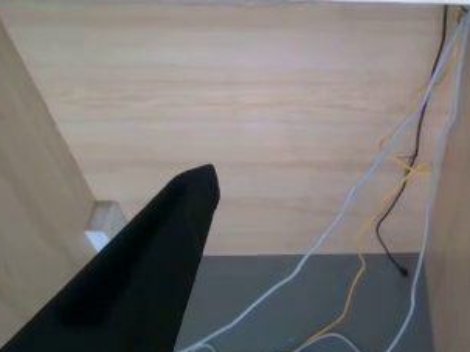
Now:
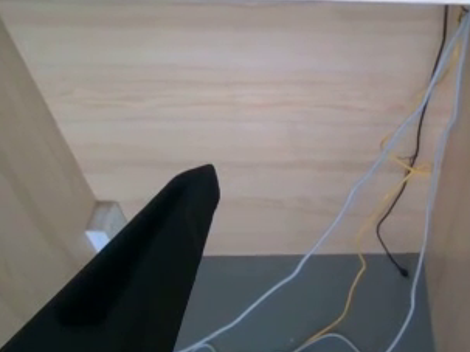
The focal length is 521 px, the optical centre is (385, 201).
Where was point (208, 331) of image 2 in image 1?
[208, 331]
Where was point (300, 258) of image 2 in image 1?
[299, 257]
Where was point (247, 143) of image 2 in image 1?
[246, 143]
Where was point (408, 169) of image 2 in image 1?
[408, 169]
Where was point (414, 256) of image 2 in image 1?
[414, 256]
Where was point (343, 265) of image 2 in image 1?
[343, 265]
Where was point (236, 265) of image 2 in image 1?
[235, 265]
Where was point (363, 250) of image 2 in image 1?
[363, 250]
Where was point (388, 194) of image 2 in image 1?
[388, 194]
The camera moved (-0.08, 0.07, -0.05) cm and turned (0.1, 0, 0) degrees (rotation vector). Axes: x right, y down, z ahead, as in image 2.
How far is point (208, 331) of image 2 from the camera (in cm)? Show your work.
In image 1: (208, 331)
Lens distortion: small
Corrected for the turn = (208, 331) rotated by (-0.1, 0, 0) degrees = (208, 332)
Parallax in y = 332 - 331 = 1 px, too small to triangulate
Depth by eye: about 118.7 cm
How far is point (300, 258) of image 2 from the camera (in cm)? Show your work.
In image 1: (299, 257)
Lens distortion: small
Corrected for the turn = (299, 257) rotated by (-0.1, 0, 0) degrees = (299, 258)
Parallax in x = 299 - 300 = -1 px, too small to triangulate
Depth by eye: about 131.4 cm
